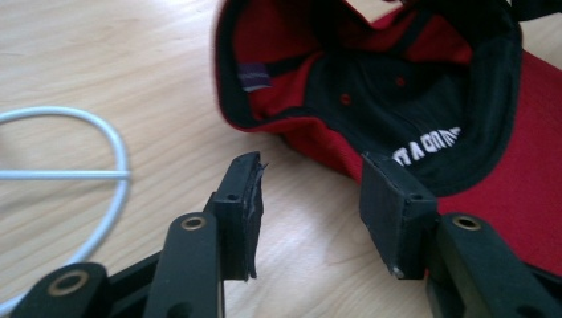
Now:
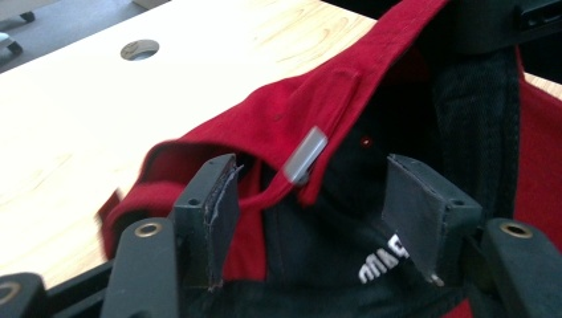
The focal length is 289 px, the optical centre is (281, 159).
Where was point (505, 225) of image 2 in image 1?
on the gripper
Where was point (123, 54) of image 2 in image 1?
out of view
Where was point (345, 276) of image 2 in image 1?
[386, 146]
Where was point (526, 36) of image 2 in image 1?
moved
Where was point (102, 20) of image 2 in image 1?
out of view
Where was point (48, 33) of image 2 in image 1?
out of view
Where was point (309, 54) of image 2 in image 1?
out of view
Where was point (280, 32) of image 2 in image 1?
out of view
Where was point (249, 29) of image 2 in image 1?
out of view
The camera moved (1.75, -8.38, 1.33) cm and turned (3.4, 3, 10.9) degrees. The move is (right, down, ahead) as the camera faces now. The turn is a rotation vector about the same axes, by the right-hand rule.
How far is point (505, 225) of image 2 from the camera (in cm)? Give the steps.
Match in image 1: it moves with the camera, so can't triangulate
Estimated depth ≈ 6.2 cm
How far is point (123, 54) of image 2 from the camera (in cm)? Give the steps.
Match in image 1: out of view, so can't triangulate
Estimated depth ≈ 35.8 cm
